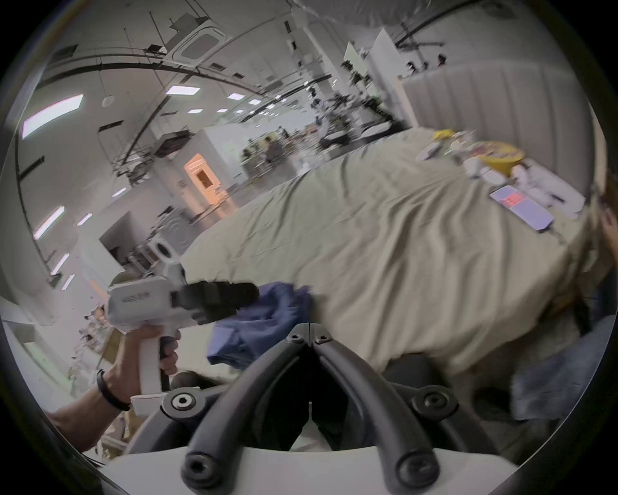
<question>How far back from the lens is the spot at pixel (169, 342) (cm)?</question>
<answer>Approximately 18.2 centimetres.</answer>
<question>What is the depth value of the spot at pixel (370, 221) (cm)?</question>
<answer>43.0 centimetres or so.</answer>
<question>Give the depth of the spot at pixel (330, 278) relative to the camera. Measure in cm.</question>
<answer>35.7 centimetres or so.</answer>
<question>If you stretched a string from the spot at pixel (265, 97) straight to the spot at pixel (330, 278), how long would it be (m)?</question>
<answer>Around 8.335 metres.</answer>
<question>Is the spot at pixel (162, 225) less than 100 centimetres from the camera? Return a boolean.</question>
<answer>false</answer>
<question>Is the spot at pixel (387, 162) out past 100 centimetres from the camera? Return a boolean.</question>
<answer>false</answer>
